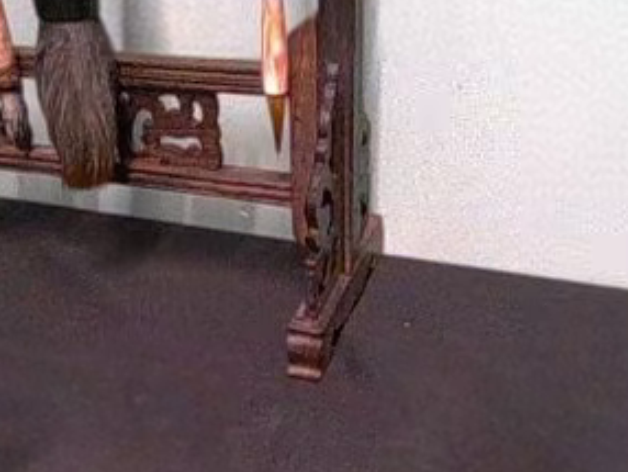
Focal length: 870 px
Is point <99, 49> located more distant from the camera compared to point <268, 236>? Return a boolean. false
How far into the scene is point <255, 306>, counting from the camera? approx. 373 millimetres
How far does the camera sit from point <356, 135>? approx. 338 millimetres
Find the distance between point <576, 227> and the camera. approx. 372 millimetres
